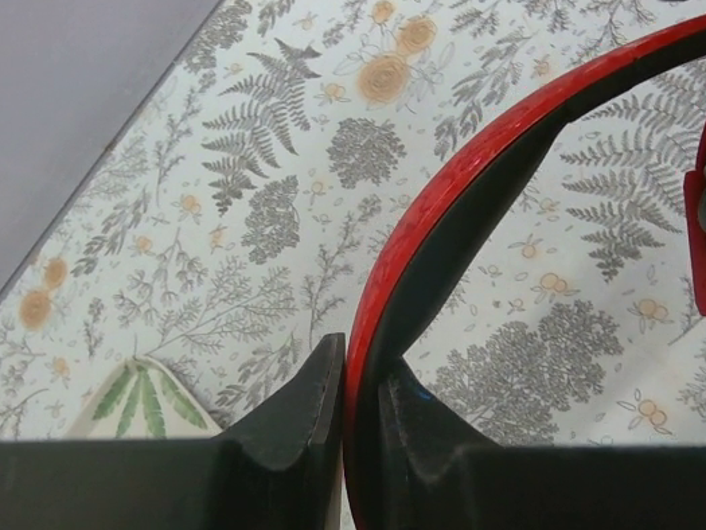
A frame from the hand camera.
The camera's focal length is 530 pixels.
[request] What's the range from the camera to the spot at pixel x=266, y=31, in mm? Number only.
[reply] 463
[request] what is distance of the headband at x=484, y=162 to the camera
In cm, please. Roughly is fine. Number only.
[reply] 10
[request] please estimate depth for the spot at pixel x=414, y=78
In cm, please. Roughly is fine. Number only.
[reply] 40
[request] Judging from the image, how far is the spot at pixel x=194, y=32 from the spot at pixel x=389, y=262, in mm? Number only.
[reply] 465
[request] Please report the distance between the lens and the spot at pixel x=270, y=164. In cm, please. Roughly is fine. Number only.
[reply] 44
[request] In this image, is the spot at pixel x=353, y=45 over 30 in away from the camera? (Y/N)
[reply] N
